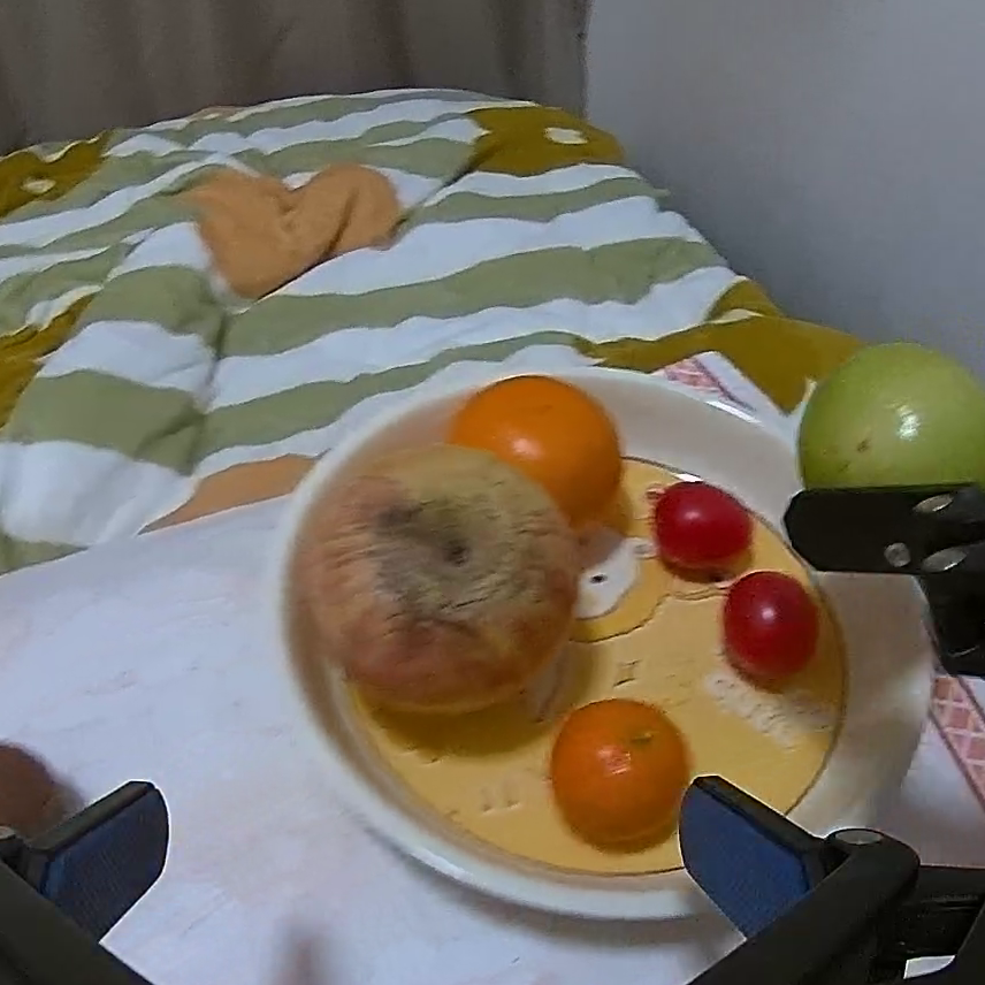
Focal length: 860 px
Carrying the pink-and-white patterned cloth near x=149, y=671 to the wrinkled apple near x=438, y=577 means a horizontal move to the right in the frame.
To reach the horizontal middle of the picture, the white plate near x=872, y=715 must slide left.
